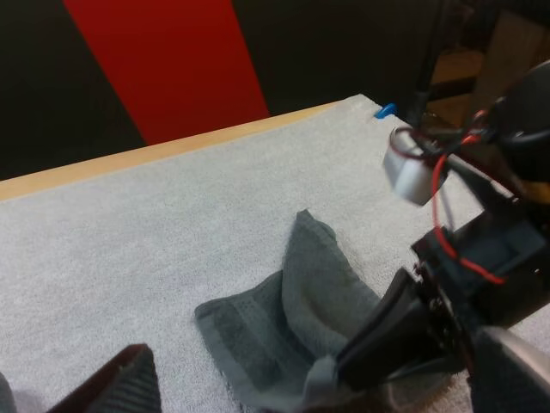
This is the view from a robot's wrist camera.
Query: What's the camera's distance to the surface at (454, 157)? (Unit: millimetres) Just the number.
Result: 270
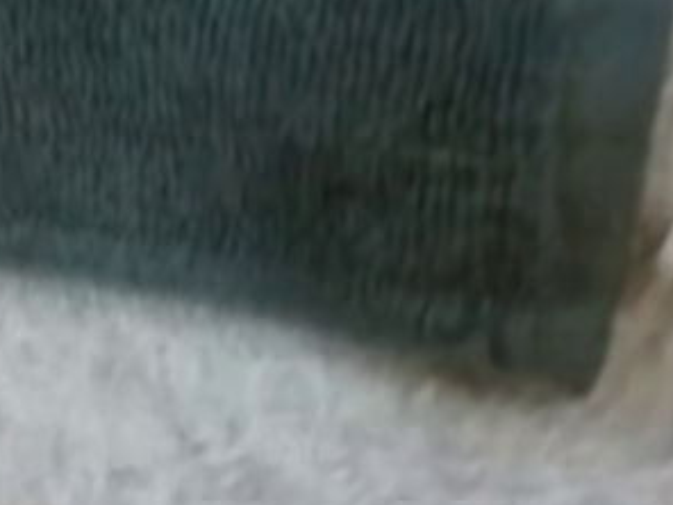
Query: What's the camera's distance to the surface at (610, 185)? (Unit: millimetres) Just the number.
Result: 157
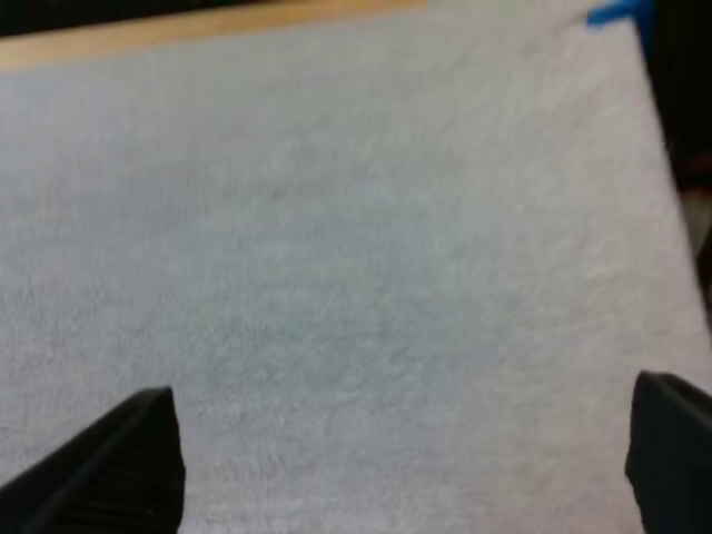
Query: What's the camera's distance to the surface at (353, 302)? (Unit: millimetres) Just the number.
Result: 481
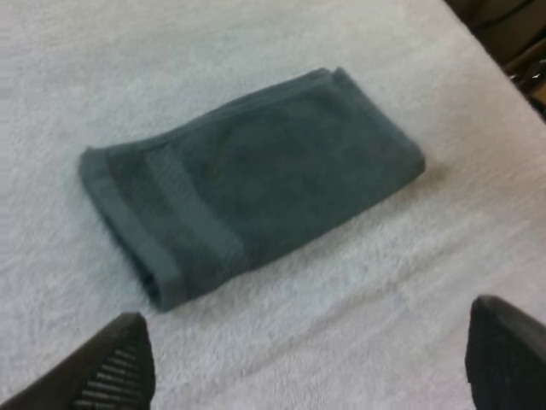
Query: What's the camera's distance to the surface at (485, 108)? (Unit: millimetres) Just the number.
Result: 554
